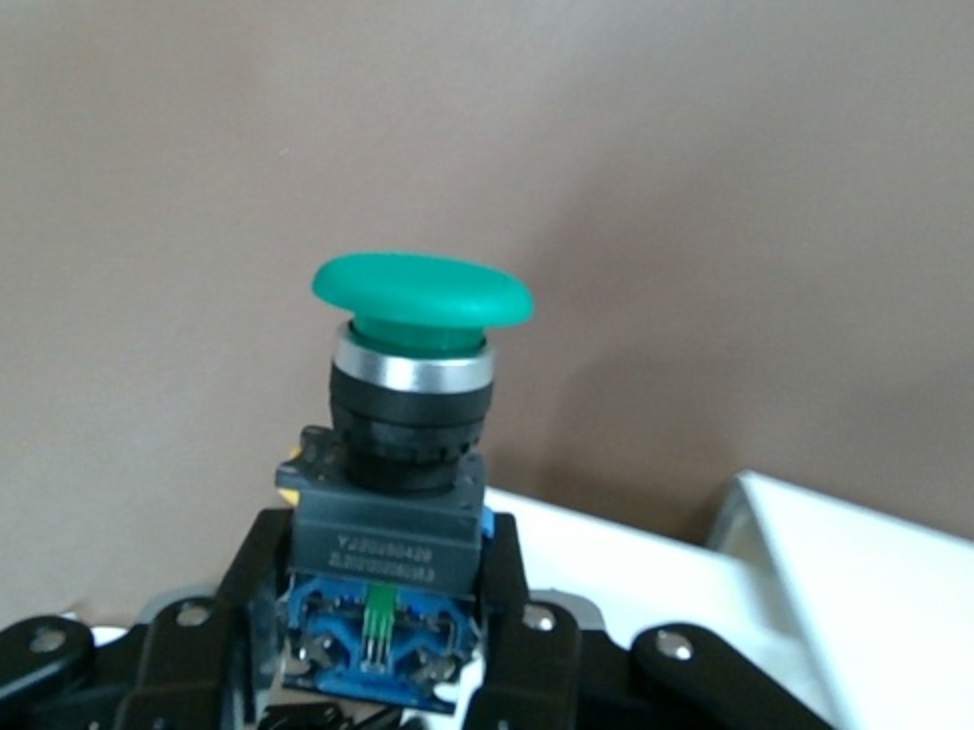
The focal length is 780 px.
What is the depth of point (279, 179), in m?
0.464
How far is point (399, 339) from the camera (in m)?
0.135
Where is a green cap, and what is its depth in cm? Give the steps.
Location: (417, 305)
Opposite edges: (321, 298), (531, 313)
Size in the image = sqrt((531 - 321)**2 + (313 - 298)**2) = 211 px
Real size ~ 3.7 cm
Distance = focal length * real size / size in the image = 780 * 3.7 / 211 = 13.7 cm
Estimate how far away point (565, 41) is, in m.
0.416
